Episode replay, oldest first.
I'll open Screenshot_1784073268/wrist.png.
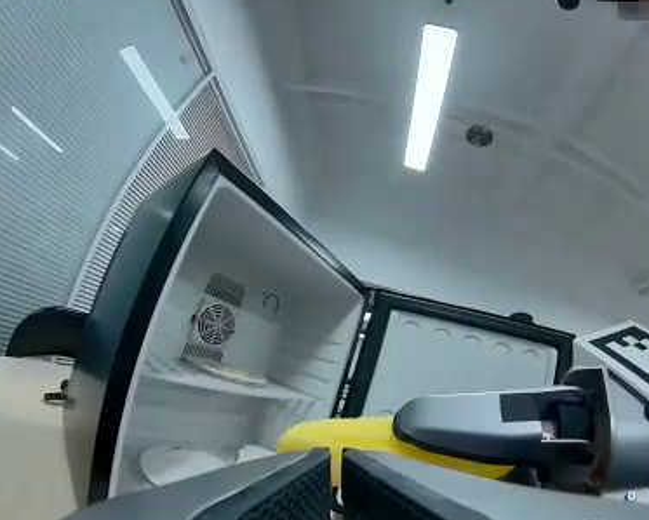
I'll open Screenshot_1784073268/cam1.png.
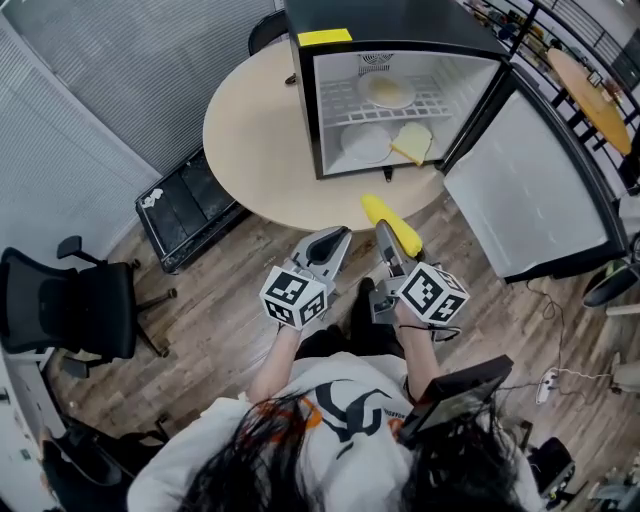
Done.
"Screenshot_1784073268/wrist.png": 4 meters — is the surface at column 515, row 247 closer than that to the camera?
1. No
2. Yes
2.
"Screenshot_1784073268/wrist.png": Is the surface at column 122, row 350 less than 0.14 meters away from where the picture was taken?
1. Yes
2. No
2.
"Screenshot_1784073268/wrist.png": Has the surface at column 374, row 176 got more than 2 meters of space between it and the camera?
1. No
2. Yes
2.
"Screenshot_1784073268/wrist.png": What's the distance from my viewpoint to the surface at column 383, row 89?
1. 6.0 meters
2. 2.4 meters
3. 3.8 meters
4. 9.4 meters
2.
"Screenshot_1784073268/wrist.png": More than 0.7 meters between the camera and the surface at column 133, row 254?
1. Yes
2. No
2.
